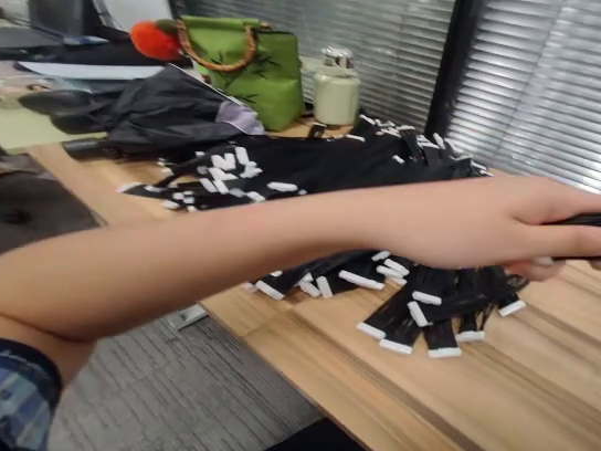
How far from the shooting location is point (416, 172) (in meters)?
0.493

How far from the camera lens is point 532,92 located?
275.3 cm

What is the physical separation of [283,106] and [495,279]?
1.982ft

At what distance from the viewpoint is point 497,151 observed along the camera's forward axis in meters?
2.549

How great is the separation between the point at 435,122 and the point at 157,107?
1.641 ft

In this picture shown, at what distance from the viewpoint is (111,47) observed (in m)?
1.158

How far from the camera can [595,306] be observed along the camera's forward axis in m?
0.344

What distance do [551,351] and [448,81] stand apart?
2.092 ft

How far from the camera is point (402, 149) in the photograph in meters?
0.528

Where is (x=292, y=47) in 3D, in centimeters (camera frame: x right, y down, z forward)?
(-1.6, -42.9, 64.8)

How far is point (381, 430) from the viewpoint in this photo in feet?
0.953

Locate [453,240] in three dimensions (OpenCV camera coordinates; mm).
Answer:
(63, 9, 139)

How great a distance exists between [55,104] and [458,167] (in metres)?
0.744

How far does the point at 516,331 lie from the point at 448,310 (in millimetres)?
80

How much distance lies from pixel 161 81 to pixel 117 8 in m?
1.206

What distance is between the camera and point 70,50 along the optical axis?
1.154 m

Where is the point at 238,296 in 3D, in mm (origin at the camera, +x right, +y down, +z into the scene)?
(-57, 97, 425)

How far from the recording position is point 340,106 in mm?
782
